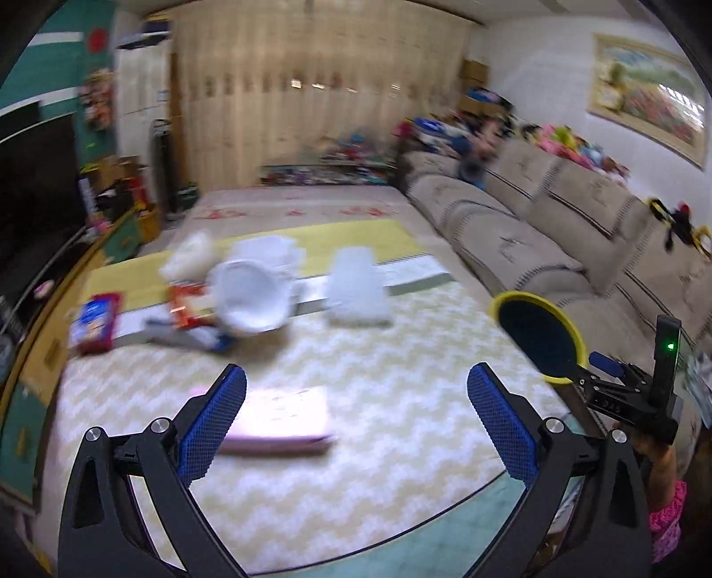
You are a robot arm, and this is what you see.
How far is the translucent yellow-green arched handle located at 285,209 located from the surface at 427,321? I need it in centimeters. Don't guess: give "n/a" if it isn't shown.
n/a
Locate the white bowl with one point. Don't guess: give "n/a" if it isn't shown.
252,300
Check whether the surface at 449,233 lies at a greater depth than the surface at 237,480. Return a boolean.
True
What's the depth of the yellow-rimmed dark bin in this frame? I need it in centimeters. Don't guess: give "n/a" if it isn't shown.
~51.1 cm.
